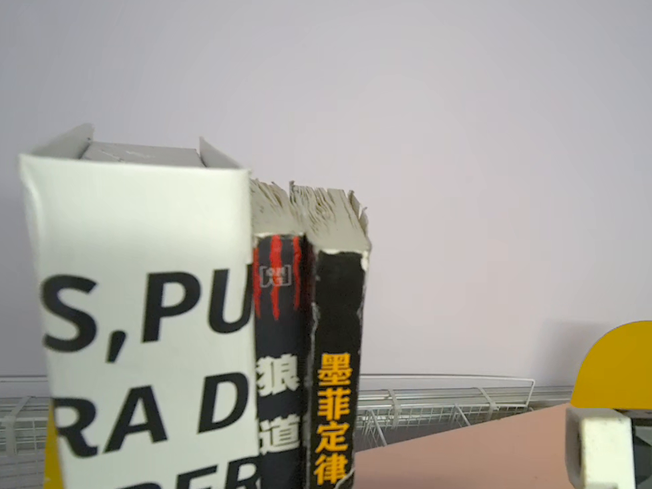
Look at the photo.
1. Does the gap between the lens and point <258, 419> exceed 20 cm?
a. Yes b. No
b
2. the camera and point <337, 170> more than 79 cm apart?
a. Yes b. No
b
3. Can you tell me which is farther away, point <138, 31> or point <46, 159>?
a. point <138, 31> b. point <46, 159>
a
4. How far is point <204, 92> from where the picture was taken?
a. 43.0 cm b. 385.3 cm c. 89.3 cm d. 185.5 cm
a
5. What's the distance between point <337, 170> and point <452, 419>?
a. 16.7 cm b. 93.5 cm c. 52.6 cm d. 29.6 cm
d
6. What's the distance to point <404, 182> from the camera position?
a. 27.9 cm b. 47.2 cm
b
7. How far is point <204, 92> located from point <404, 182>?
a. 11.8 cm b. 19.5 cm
b
